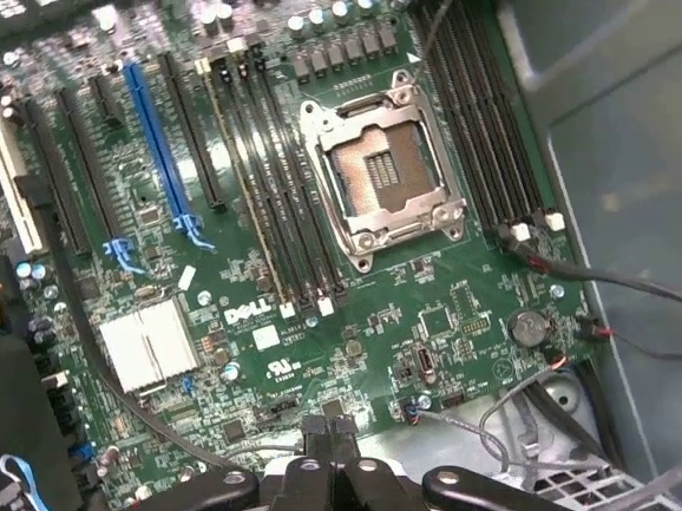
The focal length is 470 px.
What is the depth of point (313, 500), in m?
0.09
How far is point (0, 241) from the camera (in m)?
0.27
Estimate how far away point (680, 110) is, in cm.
17.7
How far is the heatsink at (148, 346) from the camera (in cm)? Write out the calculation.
Actual size: about 4.5 cm
Opposite edges: (111, 360), (187, 332)
Apparent size = sqrt((187 - 111)^2 + (360 - 332)^2) = 81 px
Distance = focal length * actual size / apparent size = 470 * 4.5 / 81 = 26.1 cm
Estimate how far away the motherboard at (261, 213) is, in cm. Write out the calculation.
Actual size: about 31.1 cm
Opposite edges: (22, 294), (530, 124)
Apparent size = sqrt((530 - 22)^2 + (294 - 124)^2) = 536 px
Distance = focal length * actual size / apparent size = 470 * 31.1 / 536 = 27.3 cm
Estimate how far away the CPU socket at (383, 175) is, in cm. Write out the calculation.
Actual size: about 8.5 cm
Opposite edges: (357, 99), (406, 239)
Apparent size = sqrt((406 - 357)^2 + (239 - 99)^2) = 148 px
Distance = focal length * actual size / apparent size = 470 * 8.5 / 148 = 27.0 cm
